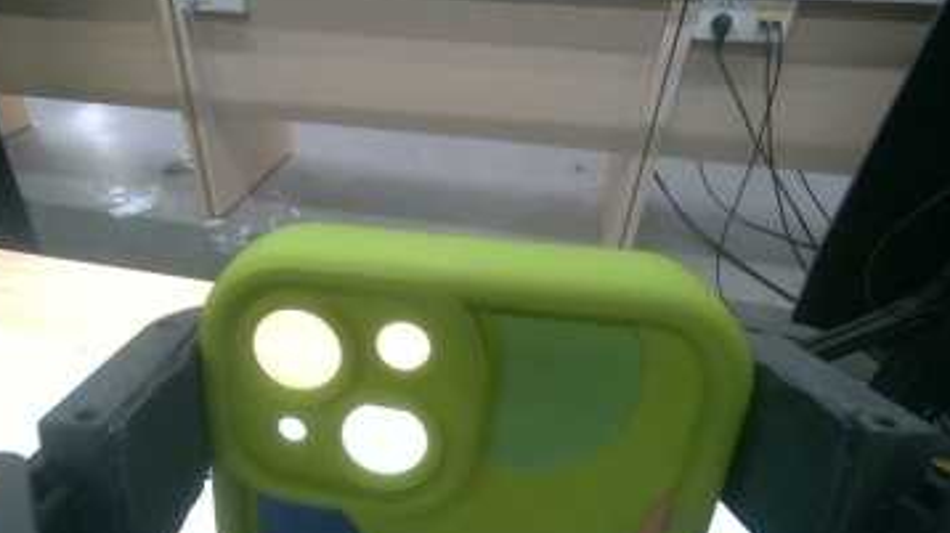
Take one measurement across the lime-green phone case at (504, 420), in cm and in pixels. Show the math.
Physical span ≈ 8.0 cm
Endpoints: (208, 420), (741, 420)
Span in the image = 741 - 208 = 533 px
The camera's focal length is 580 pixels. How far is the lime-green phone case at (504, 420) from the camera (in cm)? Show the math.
Depth = focal length * physical span / span in the image = 580 * 8.0 / 533 = 8.7 cm
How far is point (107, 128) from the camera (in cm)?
236.9
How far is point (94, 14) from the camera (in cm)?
147.2
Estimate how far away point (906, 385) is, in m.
0.990
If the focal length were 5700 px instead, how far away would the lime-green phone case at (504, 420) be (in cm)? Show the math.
Depth = focal length * physical span / span in the image = 5700 * 8.0 / 533 = 85.6 cm
